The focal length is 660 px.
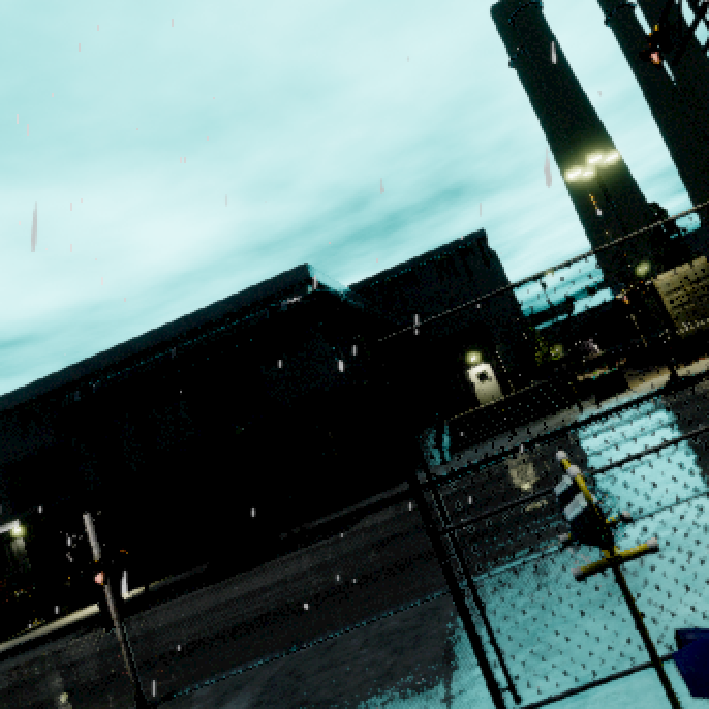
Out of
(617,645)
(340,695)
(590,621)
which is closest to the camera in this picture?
(617,645)

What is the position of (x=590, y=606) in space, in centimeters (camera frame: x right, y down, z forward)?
(235, 243, 666)

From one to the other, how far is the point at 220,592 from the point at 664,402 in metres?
15.3

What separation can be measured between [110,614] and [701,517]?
26.5 ft

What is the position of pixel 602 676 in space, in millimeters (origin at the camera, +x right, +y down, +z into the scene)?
(1919, 2419, 5216)

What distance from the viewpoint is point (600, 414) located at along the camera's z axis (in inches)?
932

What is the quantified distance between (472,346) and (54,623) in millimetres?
26785

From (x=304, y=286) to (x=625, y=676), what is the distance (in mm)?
26772

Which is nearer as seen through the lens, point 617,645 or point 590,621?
point 617,645

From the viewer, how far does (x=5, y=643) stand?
32014mm

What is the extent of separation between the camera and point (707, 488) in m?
8.70

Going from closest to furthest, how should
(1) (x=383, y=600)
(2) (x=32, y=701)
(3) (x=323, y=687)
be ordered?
(3) (x=323, y=687)
(1) (x=383, y=600)
(2) (x=32, y=701)

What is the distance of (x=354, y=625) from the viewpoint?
968 cm

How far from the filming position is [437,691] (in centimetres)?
633

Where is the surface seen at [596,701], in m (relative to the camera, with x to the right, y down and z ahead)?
(1.76, 2.45, 4.92)

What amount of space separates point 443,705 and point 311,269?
25.8 metres

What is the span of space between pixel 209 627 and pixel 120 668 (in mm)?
1966

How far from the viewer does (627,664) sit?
17.2 ft

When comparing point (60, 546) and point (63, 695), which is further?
point (60, 546)

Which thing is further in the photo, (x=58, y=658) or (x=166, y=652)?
(x=58, y=658)

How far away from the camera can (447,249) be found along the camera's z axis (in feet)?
193

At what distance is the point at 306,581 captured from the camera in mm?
16607

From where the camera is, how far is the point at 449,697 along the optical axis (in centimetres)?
608
